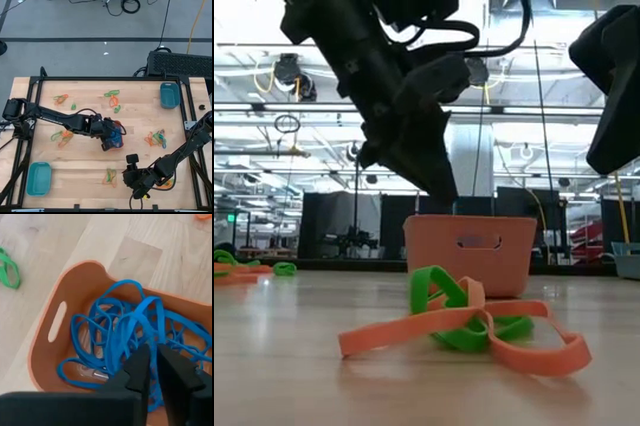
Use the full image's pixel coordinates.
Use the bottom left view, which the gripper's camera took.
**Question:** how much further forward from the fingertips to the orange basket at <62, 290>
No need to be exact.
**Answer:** Around 5 centimetres to go.

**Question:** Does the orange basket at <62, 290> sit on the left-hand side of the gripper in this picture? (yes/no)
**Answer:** Yes.

